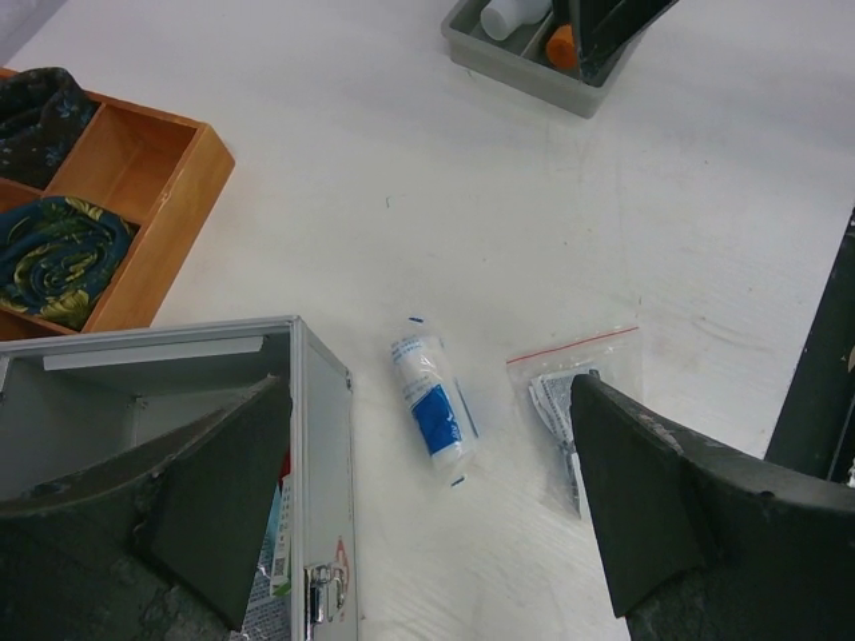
Query: Suppose a sound pulse were emitted from the camera. Which would it hit later, the blue label near (430, 398) or the metal latch near (318, 594)?
Result: The blue label
Query: A shout from the camera bounces off each object. Which of the metal latch near (318, 594) or the blue label near (430, 398) sends its echo back slower?
Result: The blue label
Query: Scanning the image from left to right, would you reach the kit near (327, 428) before or after the gripper?
Result: Before
